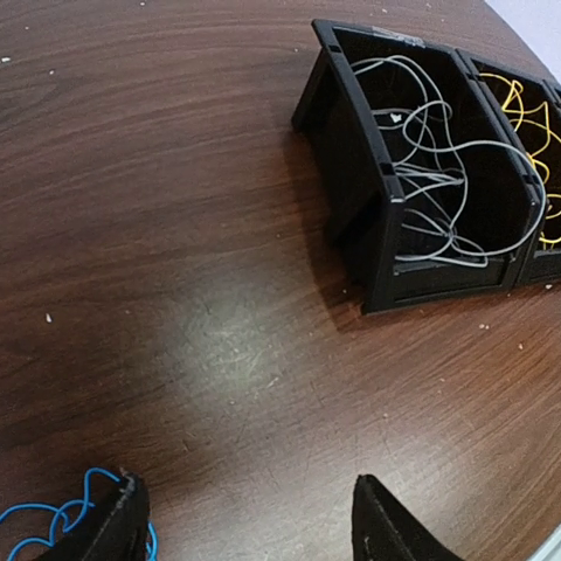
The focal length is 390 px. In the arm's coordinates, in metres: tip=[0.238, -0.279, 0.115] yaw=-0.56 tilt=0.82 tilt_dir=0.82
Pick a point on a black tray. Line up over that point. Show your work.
Black tray: pixel (347, 152)
Where the gripper would land: (209, 467)
Offset right in the image ≈ 0.067 m
Offset up in the image ≈ 0.170 m
Image right, in the arm's axes = (cos(yaw), sin(yaw)) = (cos(-0.56), sin(-0.56)) = (0.847, -0.531)
Image up, in the arm's axes = (-sin(yaw), cos(yaw)) = (0.531, 0.847)
Move = offset right × image right + offset up × image up = 0.067 × (0.847, -0.531) + 0.170 × (0.531, 0.847) = (0.147, 0.108) m
New position = tip + move = (0.238, -0.279) + (0.147, 0.108) = (0.385, -0.171) m
Length of the move = √(0.147² + 0.108²) = 0.182 m
Lined up before the move (within 0.02 m)? 0.182 ≥ 0.02, so no
